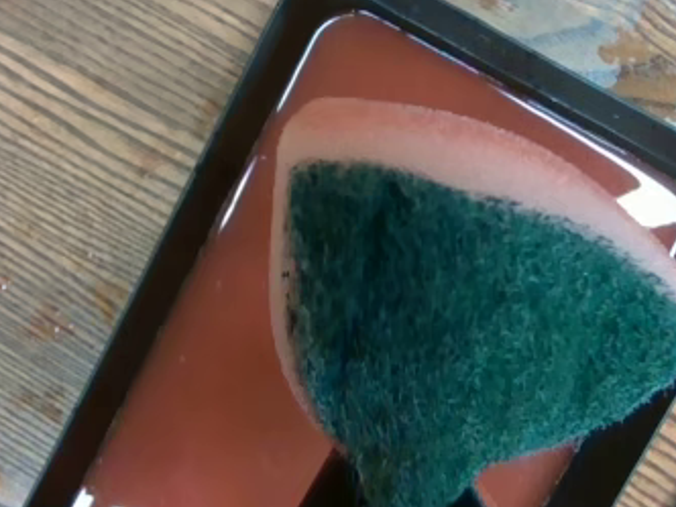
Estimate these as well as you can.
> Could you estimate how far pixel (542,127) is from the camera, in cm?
About 25.5 cm
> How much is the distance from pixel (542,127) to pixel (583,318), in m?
About 0.199 m
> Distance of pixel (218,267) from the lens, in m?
About 0.270 m
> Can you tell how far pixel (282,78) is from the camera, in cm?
About 25.6 cm
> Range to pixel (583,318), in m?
About 0.072 m
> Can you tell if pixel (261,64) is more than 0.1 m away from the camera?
Yep
